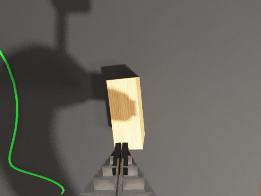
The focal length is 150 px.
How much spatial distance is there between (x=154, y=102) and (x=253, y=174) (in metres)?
0.20

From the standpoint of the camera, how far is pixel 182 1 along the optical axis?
0.23m

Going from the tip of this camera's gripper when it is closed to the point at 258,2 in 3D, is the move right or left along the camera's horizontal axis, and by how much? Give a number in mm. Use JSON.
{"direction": "right", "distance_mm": 194}

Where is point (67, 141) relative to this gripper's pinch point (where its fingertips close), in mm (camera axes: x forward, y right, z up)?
(143, -117, -37)

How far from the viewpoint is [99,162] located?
29.3cm

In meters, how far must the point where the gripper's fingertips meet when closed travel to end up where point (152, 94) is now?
0.13

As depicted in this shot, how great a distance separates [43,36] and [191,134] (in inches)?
12.46

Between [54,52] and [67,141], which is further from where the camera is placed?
[67,141]

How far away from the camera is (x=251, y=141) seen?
0.24 meters

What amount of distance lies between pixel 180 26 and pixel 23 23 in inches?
10.94

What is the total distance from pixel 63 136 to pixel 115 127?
0.14m

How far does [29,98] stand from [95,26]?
191 millimetres

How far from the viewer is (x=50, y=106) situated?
0.29 m

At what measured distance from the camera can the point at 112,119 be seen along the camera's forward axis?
21.5 cm

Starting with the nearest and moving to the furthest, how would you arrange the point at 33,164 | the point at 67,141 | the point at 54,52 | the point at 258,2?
the point at 258,2
the point at 54,52
the point at 67,141
the point at 33,164

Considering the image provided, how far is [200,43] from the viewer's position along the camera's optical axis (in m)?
0.24

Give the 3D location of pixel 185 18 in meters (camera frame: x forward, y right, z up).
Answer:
(0.234, 0.085, 0.123)

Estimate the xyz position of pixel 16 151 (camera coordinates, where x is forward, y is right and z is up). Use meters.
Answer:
(0.319, -0.242, -0.113)

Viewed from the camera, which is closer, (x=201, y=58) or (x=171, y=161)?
(x=201, y=58)

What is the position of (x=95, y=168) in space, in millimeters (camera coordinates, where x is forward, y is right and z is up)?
(296, -68, -139)

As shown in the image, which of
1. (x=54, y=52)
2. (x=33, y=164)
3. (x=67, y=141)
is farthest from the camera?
(x=33, y=164)

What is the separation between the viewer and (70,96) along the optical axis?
0.28 metres

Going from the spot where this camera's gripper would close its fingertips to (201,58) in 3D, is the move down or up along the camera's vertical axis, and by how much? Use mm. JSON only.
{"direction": "up", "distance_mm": 112}

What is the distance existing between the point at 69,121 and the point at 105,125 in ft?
0.24

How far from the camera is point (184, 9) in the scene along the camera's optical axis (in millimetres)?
232

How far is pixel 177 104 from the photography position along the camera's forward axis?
0.26m

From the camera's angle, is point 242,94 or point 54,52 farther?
point 54,52
